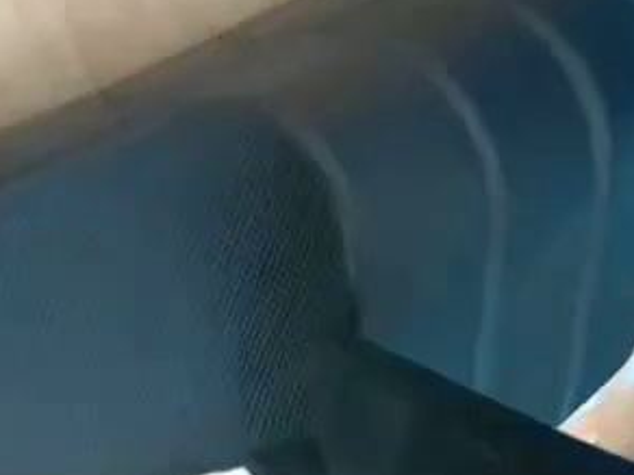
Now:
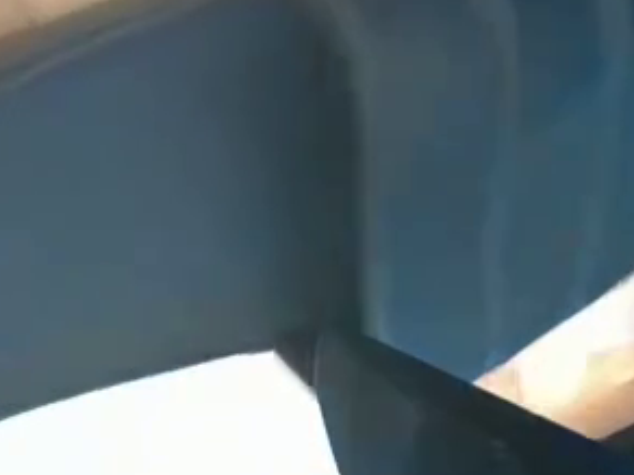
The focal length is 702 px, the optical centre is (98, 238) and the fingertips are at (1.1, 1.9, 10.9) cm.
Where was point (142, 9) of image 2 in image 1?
[100, 127]
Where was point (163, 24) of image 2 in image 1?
[122, 144]
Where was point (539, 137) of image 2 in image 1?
[531, 261]
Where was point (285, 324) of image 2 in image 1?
[260, 440]
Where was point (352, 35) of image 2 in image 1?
[328, 157]
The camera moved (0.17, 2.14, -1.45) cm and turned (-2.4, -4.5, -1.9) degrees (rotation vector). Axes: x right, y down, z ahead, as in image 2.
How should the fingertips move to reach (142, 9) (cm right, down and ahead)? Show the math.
Same point in image 1: (100, 127)
Lens distortion: small
Without the rotation = (100, 127) rotated by (2.4, 4.5, 1.9) degrees = (160, 97)
Parallax in y = 97 - 9 = 88 px
Pixels from centre = 97 - 238 = -141 px
Depth = (focal length * move down - pixels from centre * move ahead) / parallax = (702 * 2.14 - (-141) * (-1.45)) / 88 = (1502.28 - 204.45) / 88 = 1297.83 / 88 = 14.7 cm
Right of the camera = (x - centre x) * depth / focal length = (142 - 98) * 14.7 / 702 = 0.9 cm
Down from the camera = (y - centre y) * depth / focal length = (9 - 238) * 14.7 / 702 = -4.8 cm
Offset = (right, down, depth) - fingertips = (0.9, -4.8, 14.7) - (1.1, 1.9, 10.9) = (-0.2, -6.7, 3.8) cm
Would the fingertips close on that exact spot? no
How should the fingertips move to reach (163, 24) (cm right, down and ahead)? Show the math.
Same point in image 1: (122, 144)
Lens distortion: small
Without the rotation = (122, 144) rotated by (2.4, 4.5, 1.9) degrees = (181, 115)
Parallax in y = 115 - 24 = 91 px
Pixels from centre = 115 - 238 = -123 px
Depth = (focal length * move down - pixels from centre * move ahead) / parallax = (702 * 2.14 - (-123) * (-1.45)) / 91 = (1502.28 - 178.35) / 91 = 1323.93 / 91 = 14.5 cm
Right of the camera = (x - centre x) * depth / focal length = (163 - 98) * 14.5 / 702 = 1.3 cm
Down from the camera = (y - centre y) * depth / focal length = (24 - 238) * 14.5 / 702 = -4.4 cm
Offset = (right, down, depth) - fingertips = (1.3, -4.4, 14.5) - (1.1, 1.9, 10.9) = (0.2, -6.3, 3.6) cm
Would the fingertips close on that exact spot? no
